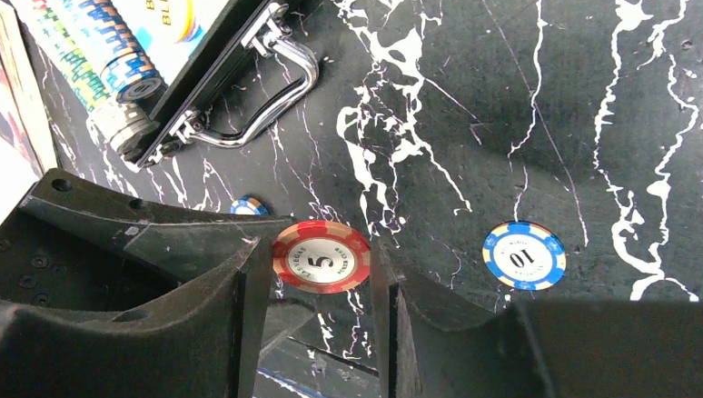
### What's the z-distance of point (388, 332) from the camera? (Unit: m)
Around 0.090 m

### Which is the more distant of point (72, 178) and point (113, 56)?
Point (113, 56)

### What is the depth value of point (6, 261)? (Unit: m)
Around 0.148 m

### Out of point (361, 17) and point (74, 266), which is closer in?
Point (74, 266)

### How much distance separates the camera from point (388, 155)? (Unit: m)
Around 0.224 m

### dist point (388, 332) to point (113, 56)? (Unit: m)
Around 0.260 m

